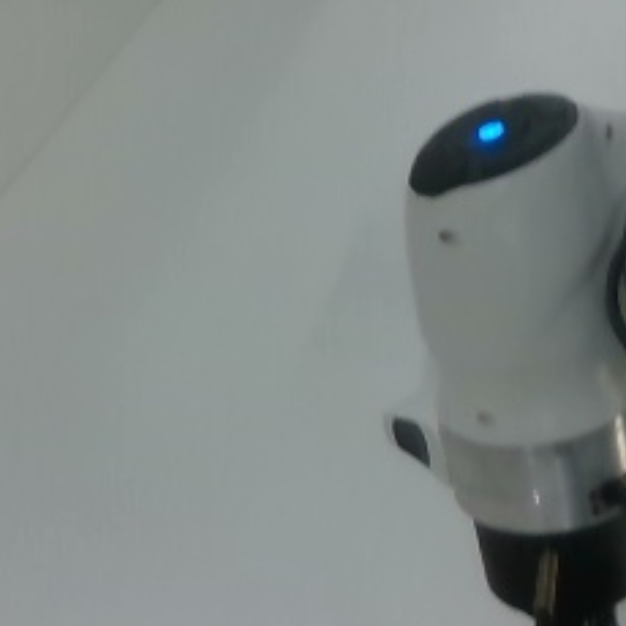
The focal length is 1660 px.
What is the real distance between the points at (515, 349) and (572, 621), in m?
0.148
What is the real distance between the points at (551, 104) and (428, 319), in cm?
10.1
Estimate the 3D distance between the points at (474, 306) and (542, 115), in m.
0.081
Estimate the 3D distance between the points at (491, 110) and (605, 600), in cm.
22.8
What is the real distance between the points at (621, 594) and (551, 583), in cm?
3.5
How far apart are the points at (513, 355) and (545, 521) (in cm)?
8.4
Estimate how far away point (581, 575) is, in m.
0.737
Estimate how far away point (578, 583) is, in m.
0.739
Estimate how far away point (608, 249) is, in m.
0.673
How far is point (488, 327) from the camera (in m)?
0.676
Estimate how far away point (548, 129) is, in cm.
65.7
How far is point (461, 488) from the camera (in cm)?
74.3
